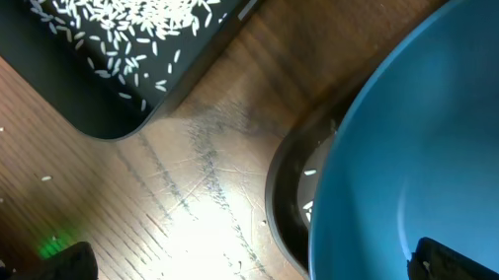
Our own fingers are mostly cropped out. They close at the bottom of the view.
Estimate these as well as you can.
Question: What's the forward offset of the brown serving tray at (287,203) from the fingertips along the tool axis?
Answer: ~2.5 inches

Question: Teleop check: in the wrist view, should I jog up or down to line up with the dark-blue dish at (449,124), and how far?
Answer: 0.9 inches up

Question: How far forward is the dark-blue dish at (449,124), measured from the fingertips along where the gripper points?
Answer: ~2.6 inches

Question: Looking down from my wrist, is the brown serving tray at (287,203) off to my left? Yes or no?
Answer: no

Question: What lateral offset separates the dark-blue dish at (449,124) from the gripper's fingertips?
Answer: 3.6 inches to the right

